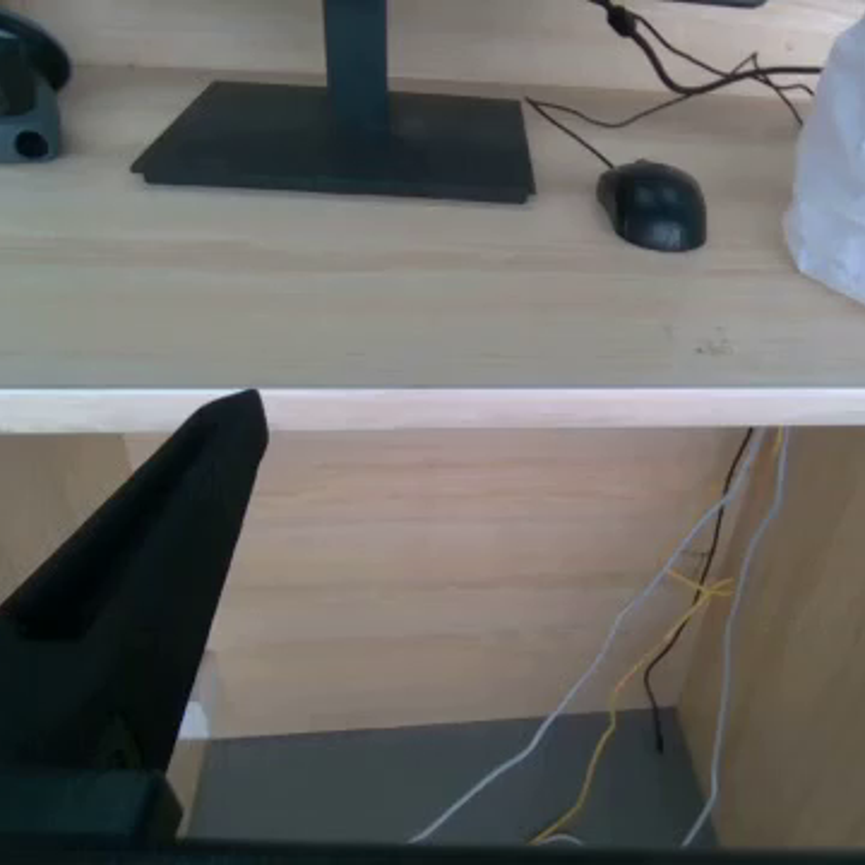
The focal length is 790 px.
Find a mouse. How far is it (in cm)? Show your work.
Pixel: (649, 193)
Opposite edges: (604, 206), (705, 206)
Size in pixels = 705 - 604 = 101 px
Physical size ≈ 5.7 cm
Depth = focal length × physical size / size in pixels = 790 × 5.7 / 101 = 44.6 cm
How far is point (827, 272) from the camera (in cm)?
41.4
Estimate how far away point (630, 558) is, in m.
1.085
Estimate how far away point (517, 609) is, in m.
1.120
